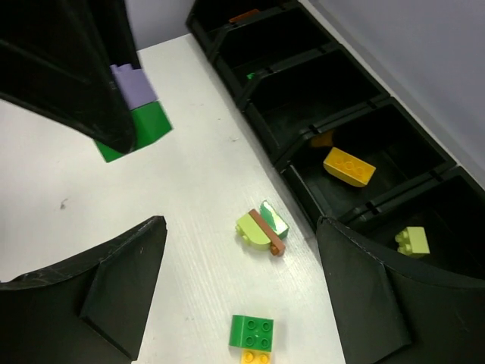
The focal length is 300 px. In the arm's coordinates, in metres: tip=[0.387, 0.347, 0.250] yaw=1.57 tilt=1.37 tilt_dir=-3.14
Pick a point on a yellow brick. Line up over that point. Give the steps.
Yellow brick: at (345, 167)
Spot straight below the gripper: (249, 296)
Gap right in the image ~ 0.136 m
Gap up in the image ~ 0.163 m
Image right, in the arm's axes = (cos(yaw), sin(yaw)) = (cos(1.57), sin(1.57)) = (0.001, 1.000)
Image up, in the arm's axes = (-sin(yaw), cos(yaw)) = (-1.000, 0.001)
Move = gap right * image right + gap up * image up = 0.136 * (0.001, 1.000) + 0.163 * (-1.000, 0.001) = (-0.163, 0.136) m
New position = tip + move = (0.387, 0.347) + (-0.163, 0.136) = (0.224, 0.483) m
Distance to move = sqrt((-0.163)**2 + 0.136**2) = 0.212 m
Lined up before moving (within 0.02 m)? 0.212 >= 0.02, so no
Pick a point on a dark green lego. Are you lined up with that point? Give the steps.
Dark green lego: at (152, 124)
Spot straight below the gripper: (249, 296)
Gap right in the image ~ -0.046 m
Gap up in the image ~ 0.050 m
Image right, in the arm's axes = (cos(yaw), sin(yaw)) = (cos(1.57), sin(1.57)) = (0.001, 1.000)
Image up, in the arm's axes = (-sin(yaw), cos(yaw)) = (-1.000, 0.001)
Move = gap right * image right + gap up * image up = -0.046 * (0.001, 1.000) + 0.050 * (-1.000, 0.001) = (-0.050, -0.046) m
New position = tip + move = (0.387, 0.347) + (-0.050, -0.046) = (0.337, 0.301) m
Distance to move = sqrt((-0.050)**2 + (-0.046)**2) = 0.068 m
Lined up (within 0.02 m)? 0.068 >= 0.02, so no
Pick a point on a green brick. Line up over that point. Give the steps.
Green brick: at (251, 333)
Spot straight below the gripper: (249, 296)
Gap right in the image ~ 0.002 m
Gap up in the image ~ -0.041 m
Image right, in the arm's axes = (cos(yaw), sin(yaw)) = (cos(1.57), sin(1.57)) = (0.001, 1.000)
Image up, in the arm's axes = (-sin(yaw), cos(yaw)) = (-1.000, 0.001)
Move = gap right * image right + gap up * image up = 0.002 * (0.001, 1.000) + (-0.041) * (-1.000, 0.001) = (0.041, 0.002) m
New position = tip + move = (0.387, 0.347) + (0.041, 0.002) = (0.428, 0.349) m
Distance to move = sqrt(0.041**2 + 0.002**2) = 0.041 m
Lined up before moving (within 0.02 m)? 0.041 >= 0.02, so no
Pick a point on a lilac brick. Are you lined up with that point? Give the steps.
Lilac brick: at (133, 83)
Spot straight below the gripper: (249, 296)
Gap right in the image ~ -0.056 m
Gap up in the image ~ 0.068 m
Image right, in the arm's axes = (cos(yaw), sin(yaw)) = (cos(1.57), sin(1.57)) = (0.001, 1.000)
Image up, in the arm's axes = (-sin(yaw), cos(yaw)) = (-1.000, 0.001)
Move = gap right * image right + gap up * image up = -0.056 * (0.001, 1.000) + 0.068 * (-1.000, 0.001) = (-0.068, -0.056) m
New position = tip + move = (0.387, 0.347) + (-0.068, -0.056) = (0.319, 0.291) m
Distance to move = sqrt((-0.068)**2 + (-0.056)**2) = 0.088 m
Lined up (within 0.02 m)? 0.088 >= 0.02, so no
